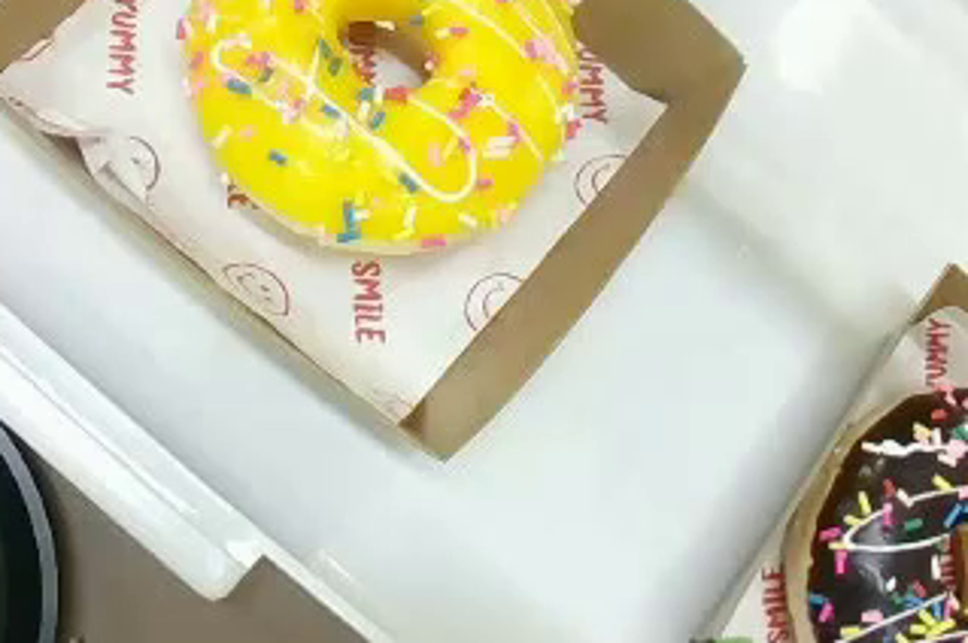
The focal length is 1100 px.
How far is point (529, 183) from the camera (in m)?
0.242
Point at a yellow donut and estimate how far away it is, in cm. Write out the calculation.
Location: (365, 168)
Edge pixels: (189, 63), (575, 63)
Apparent span = 575 − 189 = 386 px
Actual span ≈ 8.6 cm
Depth = focal length × actual span ÷ apparent span = 1100 × 8.6 ÷ 386 = 24.5 cm
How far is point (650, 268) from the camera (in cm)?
27.1
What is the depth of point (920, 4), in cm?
30.5
